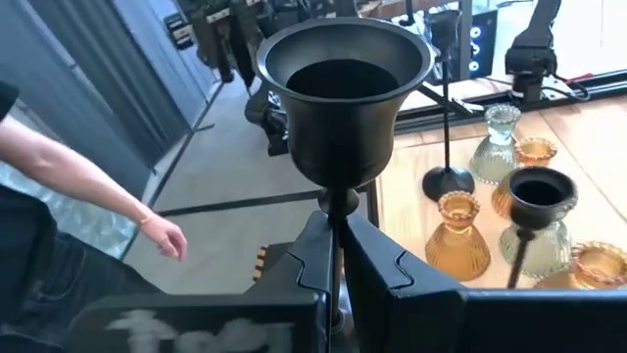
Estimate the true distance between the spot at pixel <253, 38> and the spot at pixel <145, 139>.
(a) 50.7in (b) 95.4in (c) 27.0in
b
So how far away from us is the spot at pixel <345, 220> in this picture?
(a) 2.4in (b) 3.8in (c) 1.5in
b
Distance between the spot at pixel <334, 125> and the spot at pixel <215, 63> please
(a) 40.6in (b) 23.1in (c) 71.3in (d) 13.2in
b
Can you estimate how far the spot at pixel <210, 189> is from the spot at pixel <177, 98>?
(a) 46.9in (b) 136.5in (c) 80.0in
a
